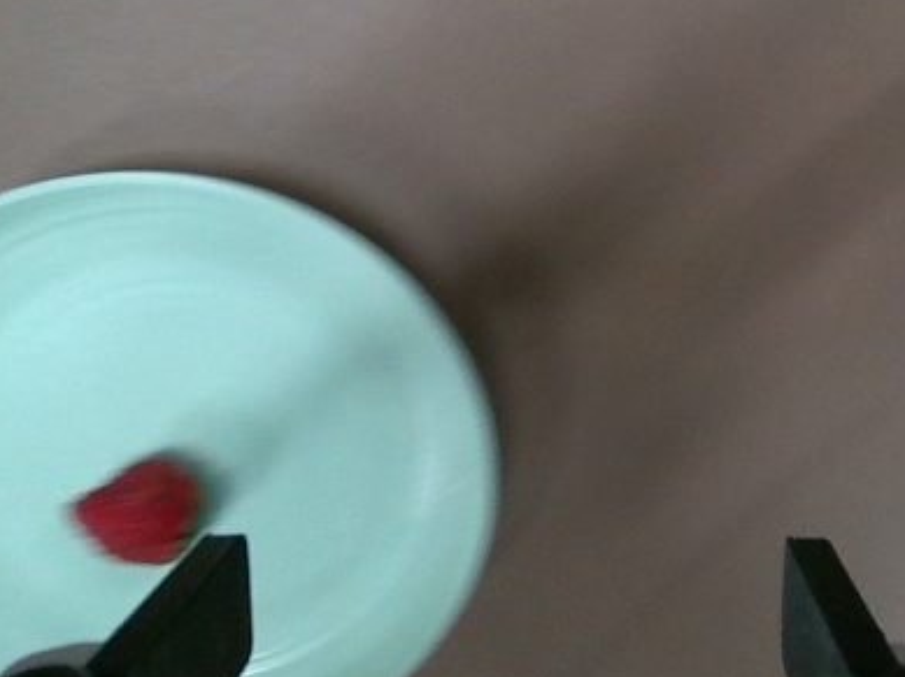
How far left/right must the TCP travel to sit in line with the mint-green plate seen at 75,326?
It comes to 14.0 cm left.

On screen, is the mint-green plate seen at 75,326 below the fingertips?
No.

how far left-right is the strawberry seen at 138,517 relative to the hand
11.9 cm left, more or less.

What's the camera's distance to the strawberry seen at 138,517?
Roughly 26.3 cm from the viewpoint.

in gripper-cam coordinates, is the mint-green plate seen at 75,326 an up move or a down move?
Shift up, then it points at the mint-green plate seen at 75,326.

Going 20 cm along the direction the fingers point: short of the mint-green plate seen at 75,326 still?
No

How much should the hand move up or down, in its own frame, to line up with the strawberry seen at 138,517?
The gripper's vertical error to the strawberry seen at 138,517, expressed in its own frame, is 3.5 cm down.

